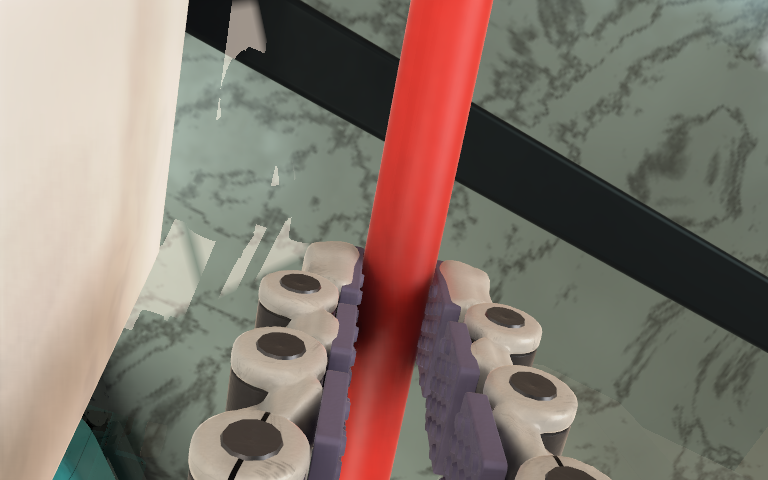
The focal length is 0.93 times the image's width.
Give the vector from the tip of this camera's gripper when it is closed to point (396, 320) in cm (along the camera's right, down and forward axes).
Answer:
(0.1, -0.2, 0.5)

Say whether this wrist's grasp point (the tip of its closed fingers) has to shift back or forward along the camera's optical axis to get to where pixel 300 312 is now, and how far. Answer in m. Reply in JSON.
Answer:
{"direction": "back", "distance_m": 0.020}

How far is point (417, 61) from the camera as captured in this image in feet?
0.456

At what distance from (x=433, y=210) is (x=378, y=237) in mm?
13

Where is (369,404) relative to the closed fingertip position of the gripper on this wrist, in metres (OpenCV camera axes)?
(-0.005, 0.017, 0.011)

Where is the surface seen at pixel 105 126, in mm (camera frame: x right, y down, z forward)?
(-55, -22, 141)

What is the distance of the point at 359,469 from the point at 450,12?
101mm

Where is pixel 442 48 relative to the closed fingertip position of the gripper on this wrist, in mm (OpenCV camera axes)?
(10, -56, -11)

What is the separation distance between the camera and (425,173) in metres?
0.144

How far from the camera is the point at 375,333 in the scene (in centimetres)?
15.4

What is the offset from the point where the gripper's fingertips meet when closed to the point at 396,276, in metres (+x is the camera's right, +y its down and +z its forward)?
(0.001, -0.012, 0.002)

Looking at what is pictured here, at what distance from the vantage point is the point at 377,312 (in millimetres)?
153

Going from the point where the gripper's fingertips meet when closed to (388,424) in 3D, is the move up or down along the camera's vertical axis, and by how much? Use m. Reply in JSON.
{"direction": "down", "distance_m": 0.022}

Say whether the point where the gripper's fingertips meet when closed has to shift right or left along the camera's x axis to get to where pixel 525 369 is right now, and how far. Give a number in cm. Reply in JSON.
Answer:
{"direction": "right", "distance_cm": 2.2}

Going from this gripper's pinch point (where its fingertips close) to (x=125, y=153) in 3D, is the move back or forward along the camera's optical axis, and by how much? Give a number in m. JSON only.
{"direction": "forward", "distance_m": 0.019}

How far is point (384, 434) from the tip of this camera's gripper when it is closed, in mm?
28

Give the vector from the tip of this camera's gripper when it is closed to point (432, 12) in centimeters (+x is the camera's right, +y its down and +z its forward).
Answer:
(0.8, -6.3, -1.2)

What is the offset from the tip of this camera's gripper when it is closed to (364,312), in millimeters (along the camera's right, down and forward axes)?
(-6, -4, 7)

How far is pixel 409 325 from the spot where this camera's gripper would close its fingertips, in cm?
0.8
